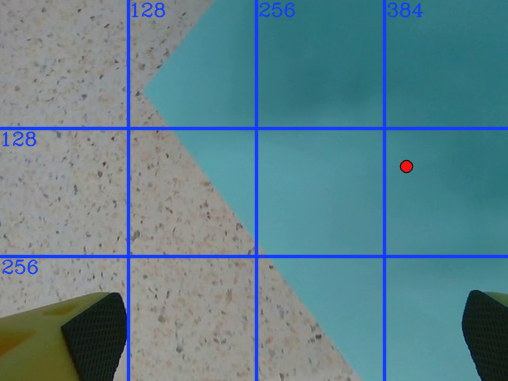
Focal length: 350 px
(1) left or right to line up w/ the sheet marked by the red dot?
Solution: right
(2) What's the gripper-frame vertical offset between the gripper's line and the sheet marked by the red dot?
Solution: 0.018 m up
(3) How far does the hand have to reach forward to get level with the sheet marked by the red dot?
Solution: 0.053 m
